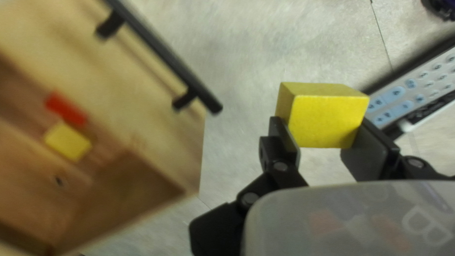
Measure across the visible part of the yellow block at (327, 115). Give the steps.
Physical size ≈ 5.0 cm
Opposite edges: (275, 113), (363, 117)
Size in the image = √((363 - 275)² + (117 - 113)²) = 88 px
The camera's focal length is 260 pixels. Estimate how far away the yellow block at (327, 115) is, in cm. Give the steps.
Depth = focal length × physical size / size in the image = 260 × 5.0 / 88 = 14.8 cm
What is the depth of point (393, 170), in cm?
11.9
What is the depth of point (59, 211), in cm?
27.4
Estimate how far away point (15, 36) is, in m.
0.128
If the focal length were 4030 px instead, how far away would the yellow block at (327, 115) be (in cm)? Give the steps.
Depth = focal length × physical size / size in the image = 4030 × 5.0 / 88 = 229.0 cm
